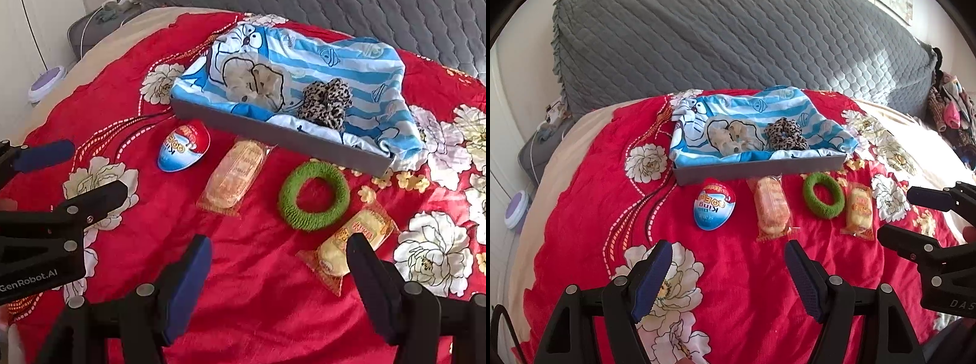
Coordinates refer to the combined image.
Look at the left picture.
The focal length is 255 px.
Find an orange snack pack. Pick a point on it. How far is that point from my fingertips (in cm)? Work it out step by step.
Where the fingertips would meet: at (283, 241), depth ≈ 12.9 cm
Orange snack pack: at (236, 179), depth ≈ 26.1 cm
Forward = object depth - fingertip depth = 26.1 - 12.9 = 13.2 cm
Right of the fingertips ≈ -4.8 cm
Down from the fingertips ≈ -2.9 cm
Straight-line distance = √(forward² + right² + down²) = √(13.2² + (-4.8)² + (-2.9)²) = 14.3 cm
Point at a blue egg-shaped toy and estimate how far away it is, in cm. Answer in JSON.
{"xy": [184, 148], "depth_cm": 27.7}
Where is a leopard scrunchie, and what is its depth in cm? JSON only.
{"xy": [325, 102], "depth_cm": 32.1}
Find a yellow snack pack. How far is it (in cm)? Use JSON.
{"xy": [336, 249], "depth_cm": 21.8}
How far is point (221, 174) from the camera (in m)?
0.262
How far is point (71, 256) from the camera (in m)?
0.080
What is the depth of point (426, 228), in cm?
24.0
